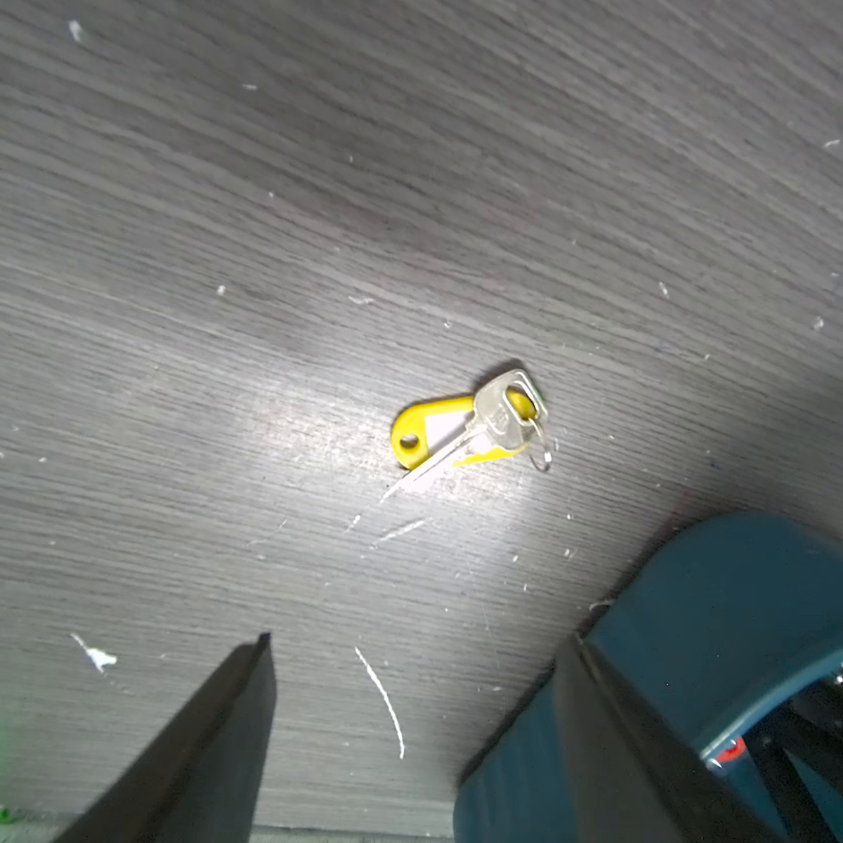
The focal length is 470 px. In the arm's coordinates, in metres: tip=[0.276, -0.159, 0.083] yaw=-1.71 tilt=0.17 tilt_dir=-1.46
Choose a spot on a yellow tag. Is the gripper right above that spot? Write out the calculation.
Yellow tag: at (428, 423)
Spot straight below the gripper: (368, 475)
Offset right in the picture ~ 0.020 m
Offset up in the picture ~ 0.018 m
Picture right, in the arm's axes = (cos(yaw), sin(yaw)) = (cos(-1.71), sin(-1.71)) = (-0.139, -0.990)
Picture up, in the arm's axes = (-sin(yaw), cos(yaw)) = (0.990, -0.139)
Move = offset right * picture right + offset up * picture up = 0.020 * (-0.139, -0.990) + 0.018 * (0.990, -0.139) = (0.015, -0.022) m
Target = tip + move = (0.276, -0.159) + (0.015, -0.022) = (0.291, -0.181) m
Distance to move = sqrt(0.015**2 + (-0.022)**2) = 0.027 m
Lined up (within 0.02 m)? 0.027 >= 0.02, so no
